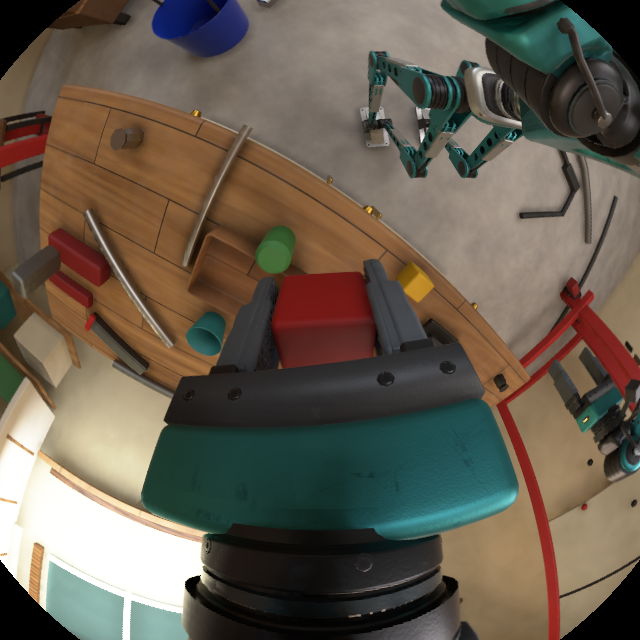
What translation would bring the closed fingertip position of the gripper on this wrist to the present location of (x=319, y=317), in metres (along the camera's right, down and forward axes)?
(-0.001, 0.020, -0.043)

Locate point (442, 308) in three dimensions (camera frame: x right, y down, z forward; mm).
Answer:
(262, -25, 471)

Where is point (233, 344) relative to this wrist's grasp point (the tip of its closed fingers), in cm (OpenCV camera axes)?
(-3.8, 3.2, -5.3)

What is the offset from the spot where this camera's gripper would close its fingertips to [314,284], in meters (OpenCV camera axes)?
(-0.004, 0.001, -0.019)

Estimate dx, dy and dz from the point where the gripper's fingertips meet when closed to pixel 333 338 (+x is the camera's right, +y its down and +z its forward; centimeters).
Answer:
(0.5, 3.0, -4.0)

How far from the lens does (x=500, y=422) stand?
2.227 metres

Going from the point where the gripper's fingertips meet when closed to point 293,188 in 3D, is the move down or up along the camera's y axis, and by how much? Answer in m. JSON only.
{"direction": "up", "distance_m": 0.182}

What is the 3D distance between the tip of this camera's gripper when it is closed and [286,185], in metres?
0.262

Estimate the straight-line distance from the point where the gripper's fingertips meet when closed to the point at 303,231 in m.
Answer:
0.259

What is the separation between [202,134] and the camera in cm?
26.5

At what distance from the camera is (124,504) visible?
807 millimetres

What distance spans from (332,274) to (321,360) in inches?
2.03

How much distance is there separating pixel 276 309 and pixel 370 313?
1.79 inches

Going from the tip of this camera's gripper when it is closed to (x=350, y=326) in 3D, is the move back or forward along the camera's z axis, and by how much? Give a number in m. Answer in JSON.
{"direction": "back", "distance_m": 0.044}

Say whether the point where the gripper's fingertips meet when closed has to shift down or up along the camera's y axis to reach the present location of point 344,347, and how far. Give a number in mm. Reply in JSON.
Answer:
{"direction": "down", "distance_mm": 34}

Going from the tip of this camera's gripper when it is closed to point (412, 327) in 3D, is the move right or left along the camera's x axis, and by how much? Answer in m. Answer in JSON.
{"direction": "right", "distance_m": 0.034}

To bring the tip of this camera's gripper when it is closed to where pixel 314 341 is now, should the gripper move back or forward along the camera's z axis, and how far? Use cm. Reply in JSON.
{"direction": "back", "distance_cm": 3.9}

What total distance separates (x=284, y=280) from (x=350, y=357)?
0.195 ft

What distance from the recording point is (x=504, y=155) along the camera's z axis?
84.5 centimetres

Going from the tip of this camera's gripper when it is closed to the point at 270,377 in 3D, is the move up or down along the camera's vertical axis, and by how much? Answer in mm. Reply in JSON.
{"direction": "down", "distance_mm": 38}
